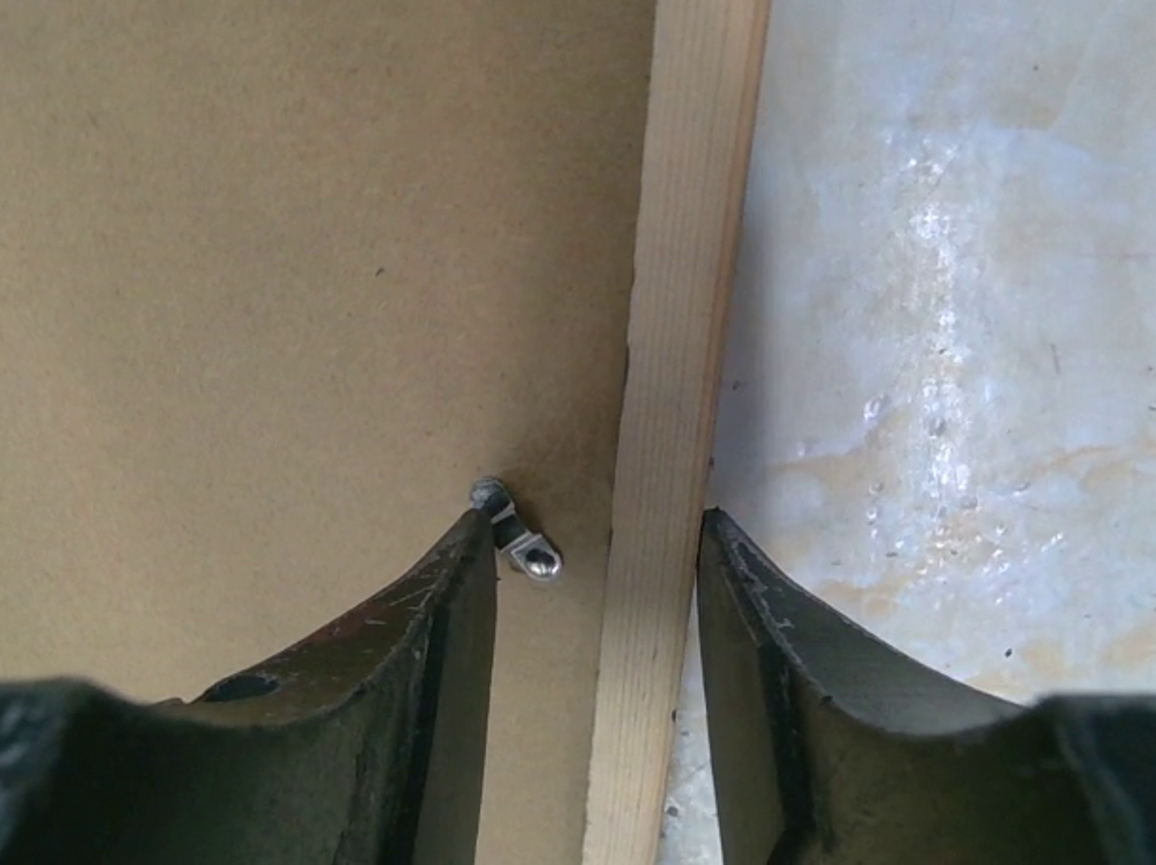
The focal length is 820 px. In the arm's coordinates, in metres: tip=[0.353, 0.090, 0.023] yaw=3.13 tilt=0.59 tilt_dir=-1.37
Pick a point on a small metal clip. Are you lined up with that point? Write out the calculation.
Small metal clip: pixel (526, 547)
Spot straight below the gripper: (603, 527)
Offset right in the image: about -0.016 m
Offset up in the image: about -0.007 m
Image right, in the arm's axes = (cos(yaw), sin(yaw)) = (cos(3.13), sin(3.13)) = (-1.000, 0.012)
Image up, in the arm's axes = (-sin(yaw), cos(yaw)) = (-0.012, -1.000)
Move = offset right * image right + offset up * image up = -0.016 * (-1.000, 0.012) + (-0.007) * (-0.012, -1.000) = (0.016, 0.007) m
New position = tip + move = (0.353, 0.090) + (0.016, 0.007) = (0.369, 0.097) m
Length of the move = sqrt(0.016^2 + 0.007^2) = 0.017 m
Lined up (within 0.02 m)? 0.017 < 0.02, so yes
